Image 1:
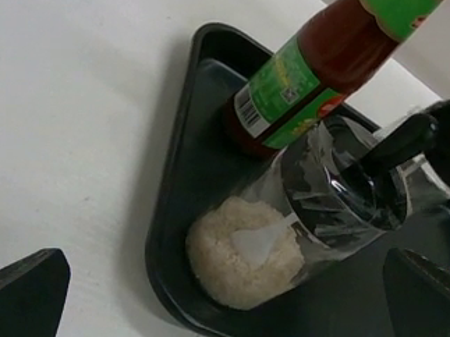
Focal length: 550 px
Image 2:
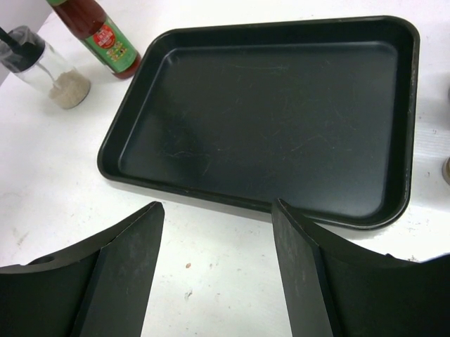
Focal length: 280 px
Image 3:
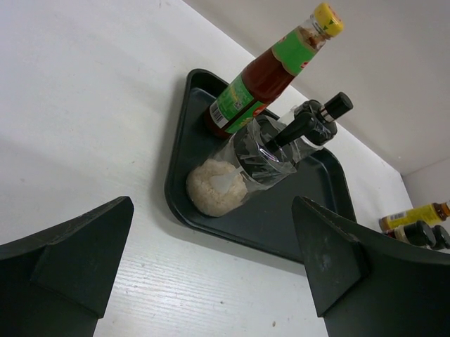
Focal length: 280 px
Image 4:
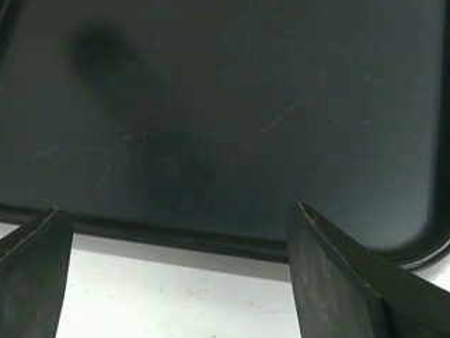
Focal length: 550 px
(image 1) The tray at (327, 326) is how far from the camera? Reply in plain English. Close to 35 centimeters.
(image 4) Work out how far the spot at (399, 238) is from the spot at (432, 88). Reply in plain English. I get 8 centimeters.
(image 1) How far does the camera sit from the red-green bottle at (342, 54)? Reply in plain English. I'd say 32 centimeters.
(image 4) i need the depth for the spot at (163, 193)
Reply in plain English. The spot at (163, 193) sits about 31 centimeters away.
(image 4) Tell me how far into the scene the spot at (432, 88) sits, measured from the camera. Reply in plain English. I'd estimate 29 centimeters.
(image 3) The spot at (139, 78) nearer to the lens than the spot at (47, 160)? No.
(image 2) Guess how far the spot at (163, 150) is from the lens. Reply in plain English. The depth is 35 centimeters.
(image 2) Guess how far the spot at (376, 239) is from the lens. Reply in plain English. 24 centimeters.
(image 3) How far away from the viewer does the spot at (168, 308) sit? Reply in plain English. It's roughly 23 centimeters from the lens.
